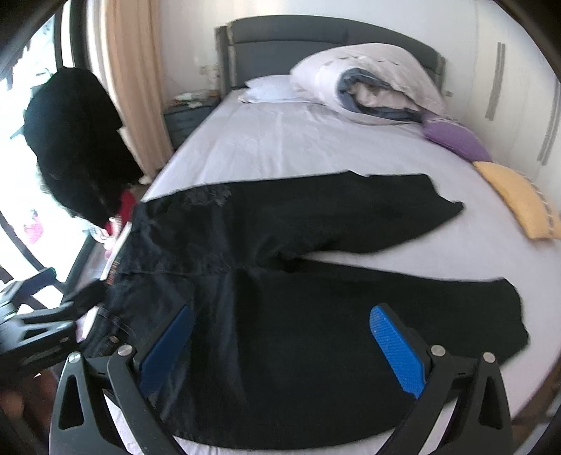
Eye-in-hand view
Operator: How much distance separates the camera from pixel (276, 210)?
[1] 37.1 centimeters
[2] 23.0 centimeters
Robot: [1]
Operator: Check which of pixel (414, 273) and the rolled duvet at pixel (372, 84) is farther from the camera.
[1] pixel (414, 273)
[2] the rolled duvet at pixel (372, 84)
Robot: [2]
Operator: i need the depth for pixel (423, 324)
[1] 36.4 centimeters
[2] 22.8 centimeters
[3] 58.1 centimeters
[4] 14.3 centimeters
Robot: [2]
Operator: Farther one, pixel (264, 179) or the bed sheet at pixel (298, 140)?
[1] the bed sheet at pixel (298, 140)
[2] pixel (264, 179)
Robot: [1]
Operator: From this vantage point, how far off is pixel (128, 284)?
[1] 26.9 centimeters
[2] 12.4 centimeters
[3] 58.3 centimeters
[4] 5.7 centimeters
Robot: [1]
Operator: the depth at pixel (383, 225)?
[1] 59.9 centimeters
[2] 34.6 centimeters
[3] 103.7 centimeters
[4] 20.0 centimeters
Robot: [2]
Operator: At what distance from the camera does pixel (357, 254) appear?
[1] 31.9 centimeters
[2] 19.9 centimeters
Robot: [1]
